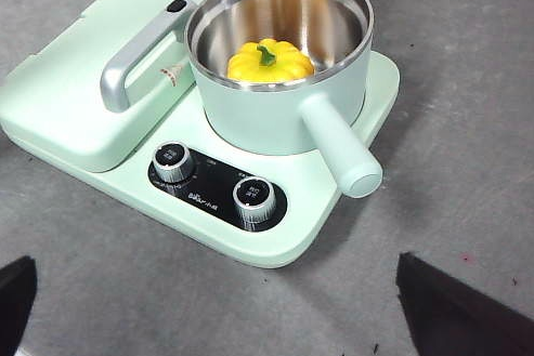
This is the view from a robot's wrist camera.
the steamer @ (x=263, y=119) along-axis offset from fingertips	27.7 cm
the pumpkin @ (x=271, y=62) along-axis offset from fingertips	29.4 cm
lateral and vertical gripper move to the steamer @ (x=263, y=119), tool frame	3.9 cm right; 4.5 cm down
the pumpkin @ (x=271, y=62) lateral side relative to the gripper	right
